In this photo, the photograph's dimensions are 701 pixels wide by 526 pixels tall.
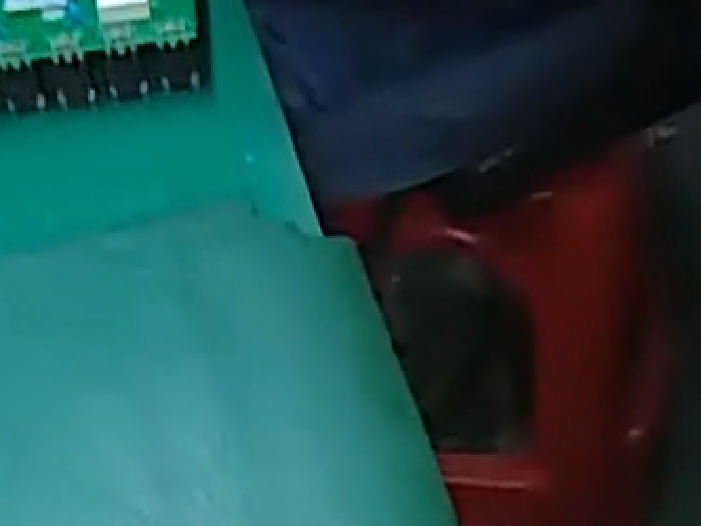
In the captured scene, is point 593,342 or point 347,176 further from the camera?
point 593,342

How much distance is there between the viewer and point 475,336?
1.337m

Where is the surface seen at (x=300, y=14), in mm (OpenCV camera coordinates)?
(-29, -139, 810)

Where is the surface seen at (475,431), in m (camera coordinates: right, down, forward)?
(0.127, 0.172, 1.444)

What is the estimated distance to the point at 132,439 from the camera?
462 millimetres

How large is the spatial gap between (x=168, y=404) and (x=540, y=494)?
747 millimetres

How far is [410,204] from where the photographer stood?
39.54 inches

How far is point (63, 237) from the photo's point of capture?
1.795 feet

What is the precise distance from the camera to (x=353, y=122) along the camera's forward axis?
87.8 centimetres

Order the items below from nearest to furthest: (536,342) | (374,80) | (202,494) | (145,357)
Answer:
(202,494) → (145,357) → (374,80) → (536,342)

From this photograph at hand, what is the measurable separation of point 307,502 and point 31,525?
89 millimetres

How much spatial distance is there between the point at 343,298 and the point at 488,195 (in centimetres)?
51.8

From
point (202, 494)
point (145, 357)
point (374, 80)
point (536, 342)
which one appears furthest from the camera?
point (536, 342)

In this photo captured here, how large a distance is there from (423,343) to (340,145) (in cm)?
48.6

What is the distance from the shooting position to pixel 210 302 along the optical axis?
1.662ft

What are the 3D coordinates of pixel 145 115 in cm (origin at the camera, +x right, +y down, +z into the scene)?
(-8.7, -6.2, 60.3)

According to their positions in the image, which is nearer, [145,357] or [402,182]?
[145,357]

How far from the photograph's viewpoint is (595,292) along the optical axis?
134.9 cm

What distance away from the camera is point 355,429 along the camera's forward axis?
456 mm

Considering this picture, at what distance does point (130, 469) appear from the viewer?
45.3cm

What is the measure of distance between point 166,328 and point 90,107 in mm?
155

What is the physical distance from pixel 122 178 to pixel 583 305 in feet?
2.789
